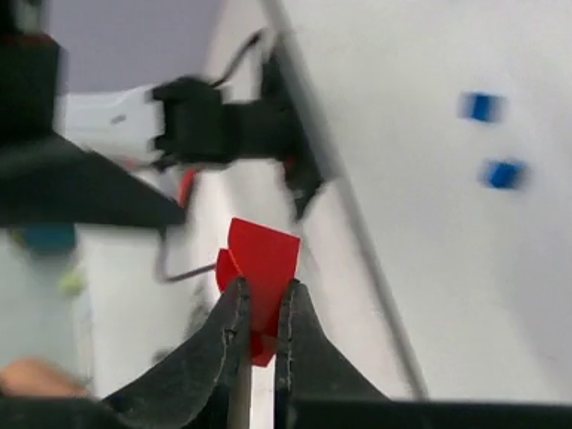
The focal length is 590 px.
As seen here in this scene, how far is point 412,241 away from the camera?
433 millimetres

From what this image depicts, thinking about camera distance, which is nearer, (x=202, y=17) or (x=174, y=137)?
(x=174, y=137)

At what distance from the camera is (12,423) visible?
0.110ft

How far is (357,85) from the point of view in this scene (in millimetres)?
499

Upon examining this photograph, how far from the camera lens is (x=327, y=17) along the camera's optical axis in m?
0.545

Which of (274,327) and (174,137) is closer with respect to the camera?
(274,327)

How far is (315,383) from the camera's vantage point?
82 mm

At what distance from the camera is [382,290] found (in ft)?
1.565

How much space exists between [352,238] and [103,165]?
318 mm

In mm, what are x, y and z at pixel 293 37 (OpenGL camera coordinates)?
(8, 188, -621)

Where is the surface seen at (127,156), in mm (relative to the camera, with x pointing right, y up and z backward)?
(-150, 55, -552)

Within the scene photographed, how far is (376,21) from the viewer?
0.464 m

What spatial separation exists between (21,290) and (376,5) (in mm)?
3117

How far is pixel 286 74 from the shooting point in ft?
2.036

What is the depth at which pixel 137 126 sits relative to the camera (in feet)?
1.804

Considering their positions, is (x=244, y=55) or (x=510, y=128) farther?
(x=244, y=55)

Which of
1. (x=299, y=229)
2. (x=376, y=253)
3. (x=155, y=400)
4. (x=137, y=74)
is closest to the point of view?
(x=155, y=400)

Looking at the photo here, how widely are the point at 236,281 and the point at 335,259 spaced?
1.357ft

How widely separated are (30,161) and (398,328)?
32.1cm

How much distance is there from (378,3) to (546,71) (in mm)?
189

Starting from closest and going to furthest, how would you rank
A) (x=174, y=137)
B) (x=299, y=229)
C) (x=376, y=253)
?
1. (x=376, y=253)
2. (x=174, y=137)
3. (x=299, y=229)

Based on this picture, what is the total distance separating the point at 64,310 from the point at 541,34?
320.4 centimetres

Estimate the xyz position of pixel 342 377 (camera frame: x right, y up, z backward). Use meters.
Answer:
(0.008, -0.024, -0.084)
